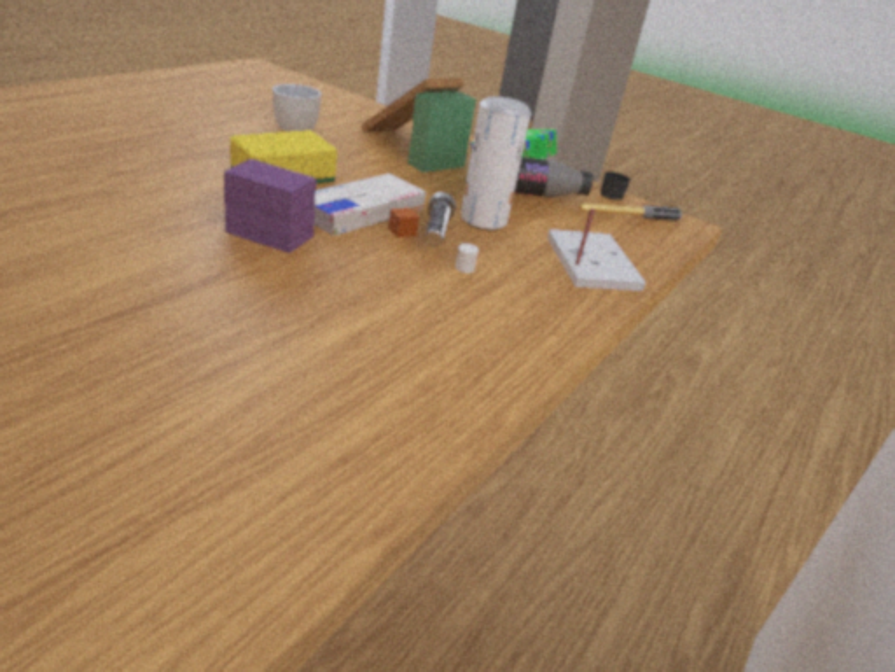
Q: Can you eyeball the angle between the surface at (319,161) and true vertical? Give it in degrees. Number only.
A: 1
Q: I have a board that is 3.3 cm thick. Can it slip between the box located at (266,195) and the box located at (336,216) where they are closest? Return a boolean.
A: false
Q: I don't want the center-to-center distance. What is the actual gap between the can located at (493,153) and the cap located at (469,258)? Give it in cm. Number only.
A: 8.5
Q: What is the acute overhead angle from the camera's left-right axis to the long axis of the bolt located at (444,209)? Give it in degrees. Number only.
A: 85
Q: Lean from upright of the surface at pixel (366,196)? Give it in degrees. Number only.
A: 89
